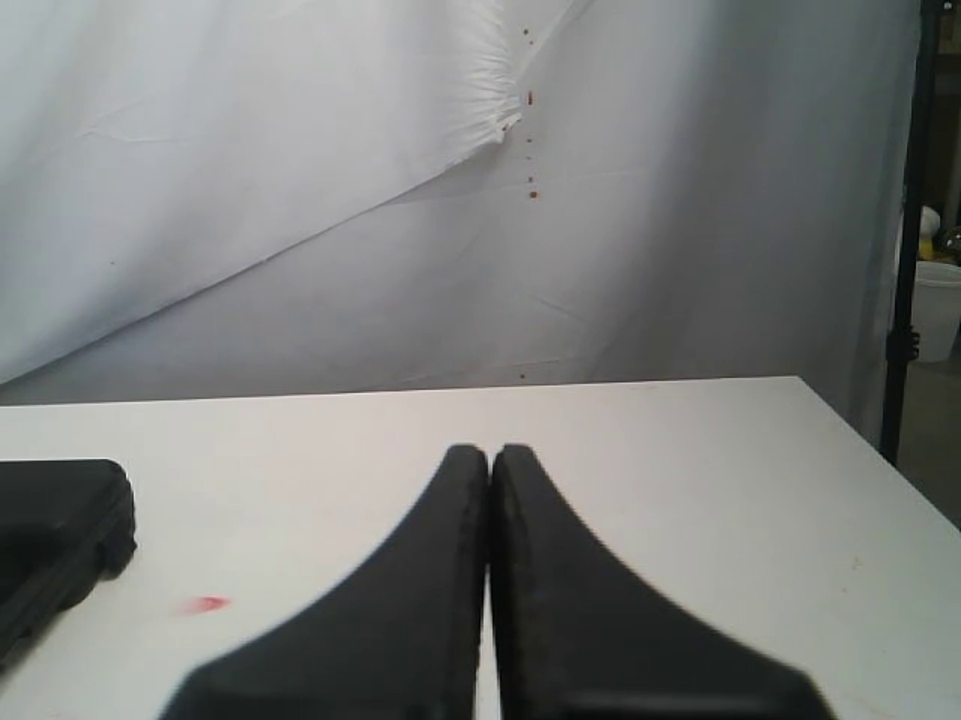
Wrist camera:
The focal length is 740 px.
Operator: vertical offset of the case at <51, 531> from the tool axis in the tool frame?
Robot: 7.2 in down
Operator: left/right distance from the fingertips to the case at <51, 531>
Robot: 9.5 in to the left
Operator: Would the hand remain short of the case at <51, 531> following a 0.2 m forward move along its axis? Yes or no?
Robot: yes
